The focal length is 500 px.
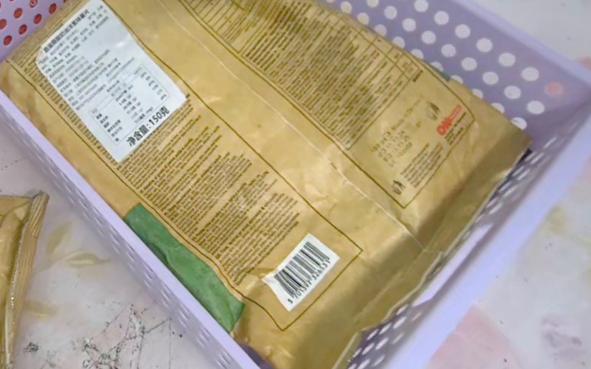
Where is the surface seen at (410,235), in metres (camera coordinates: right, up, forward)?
(0.060, -0.028, 0.328)

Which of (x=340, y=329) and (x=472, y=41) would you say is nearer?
(x=340, y=329)

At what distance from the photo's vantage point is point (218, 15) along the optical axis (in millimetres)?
336

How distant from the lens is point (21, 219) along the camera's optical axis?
290mm

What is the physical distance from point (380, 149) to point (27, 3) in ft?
0.872

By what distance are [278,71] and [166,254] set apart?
132 millimetres

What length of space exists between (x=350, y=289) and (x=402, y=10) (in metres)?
0.191

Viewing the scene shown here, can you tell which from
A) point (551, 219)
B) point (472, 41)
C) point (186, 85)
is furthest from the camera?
point (551, 219)

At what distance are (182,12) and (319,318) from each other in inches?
7.79

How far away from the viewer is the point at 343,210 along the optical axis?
1.069 ft

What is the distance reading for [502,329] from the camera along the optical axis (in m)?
0.359

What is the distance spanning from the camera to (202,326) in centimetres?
24.5

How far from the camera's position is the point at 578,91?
13.84 inches

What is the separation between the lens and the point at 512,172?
14.34 inches

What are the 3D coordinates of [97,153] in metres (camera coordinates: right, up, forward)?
(-0.124, 0.019, 0.303)

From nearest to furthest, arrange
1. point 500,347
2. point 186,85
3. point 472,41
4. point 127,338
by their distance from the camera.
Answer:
point 127,338
point 186,85
point 500,347
point 472,41

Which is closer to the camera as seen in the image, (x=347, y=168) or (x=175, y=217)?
(x=175, y=217)

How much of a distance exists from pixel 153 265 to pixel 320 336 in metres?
0.106

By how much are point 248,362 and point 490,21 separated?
25.1 cm

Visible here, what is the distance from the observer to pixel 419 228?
12.99 inches

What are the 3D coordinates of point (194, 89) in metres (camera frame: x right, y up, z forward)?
(-0.065, 0.058, 0.326)

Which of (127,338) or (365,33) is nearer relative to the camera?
(127,338)

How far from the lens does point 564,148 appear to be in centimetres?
32.7
